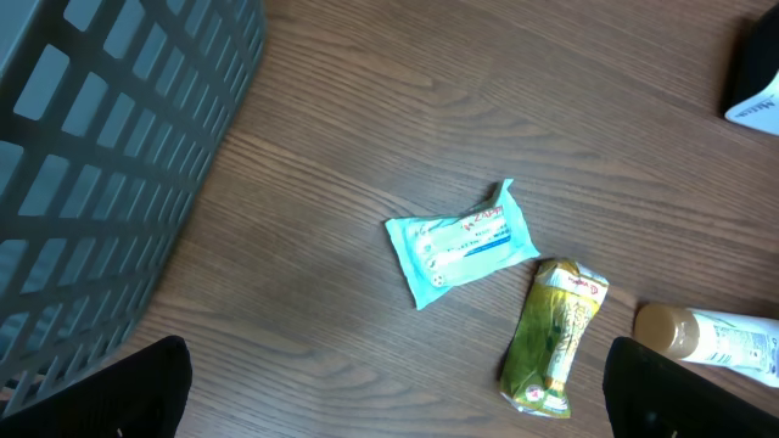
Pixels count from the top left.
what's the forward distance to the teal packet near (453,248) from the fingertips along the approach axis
9.2 in

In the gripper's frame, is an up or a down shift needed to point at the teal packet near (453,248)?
down

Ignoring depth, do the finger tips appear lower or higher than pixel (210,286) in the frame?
lower

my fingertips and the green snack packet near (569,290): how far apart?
11.5 in

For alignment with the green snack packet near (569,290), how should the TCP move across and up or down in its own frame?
6.1 in to the right, 5.2 in down

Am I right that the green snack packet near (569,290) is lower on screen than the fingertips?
no

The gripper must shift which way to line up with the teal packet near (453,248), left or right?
right

